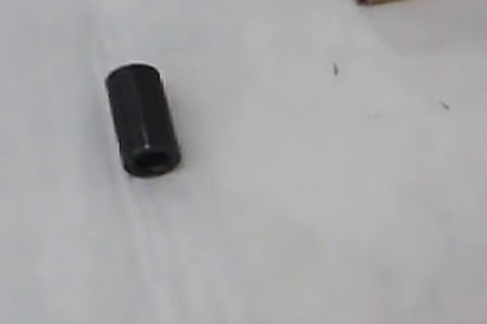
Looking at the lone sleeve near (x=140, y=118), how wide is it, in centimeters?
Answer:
1.7 cm
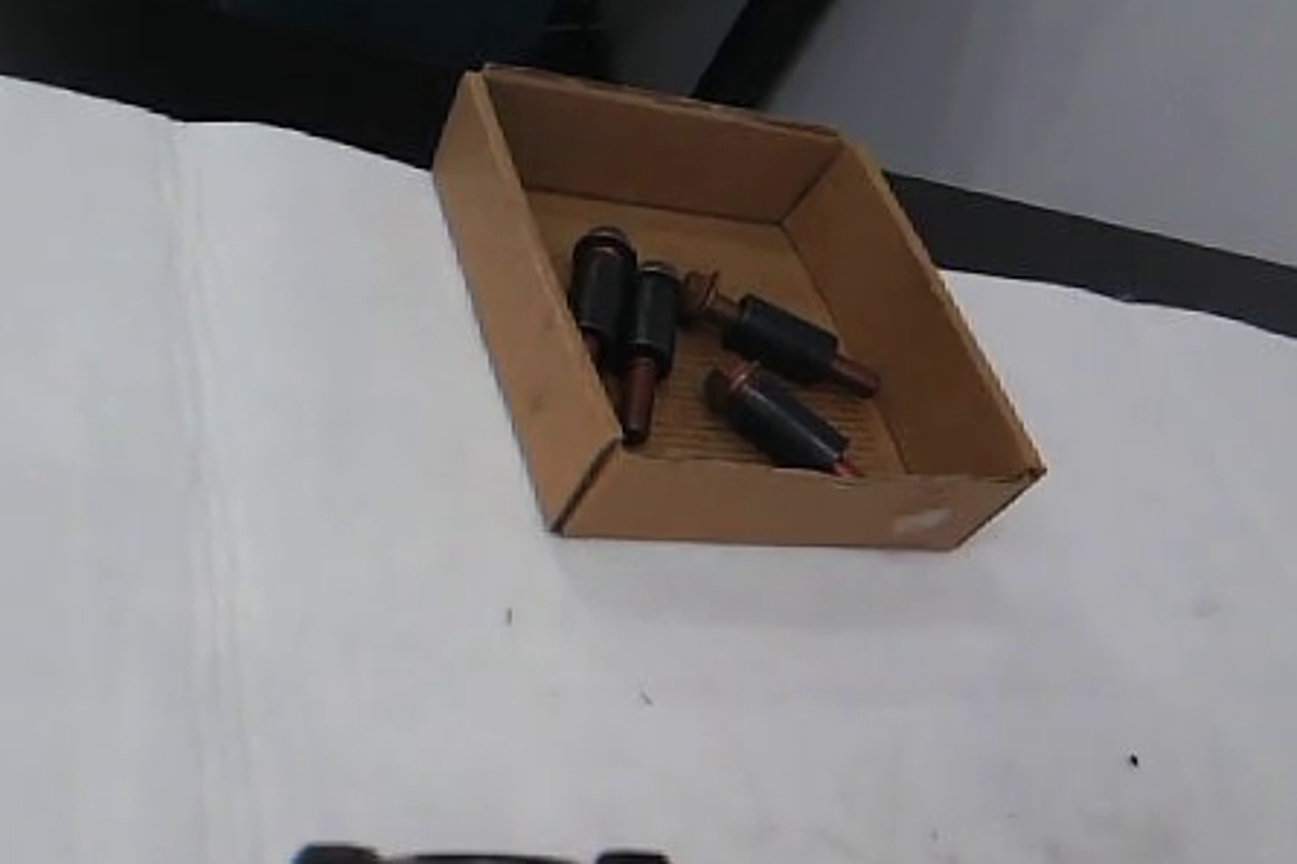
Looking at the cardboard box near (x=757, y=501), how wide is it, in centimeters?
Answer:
16.4 cm
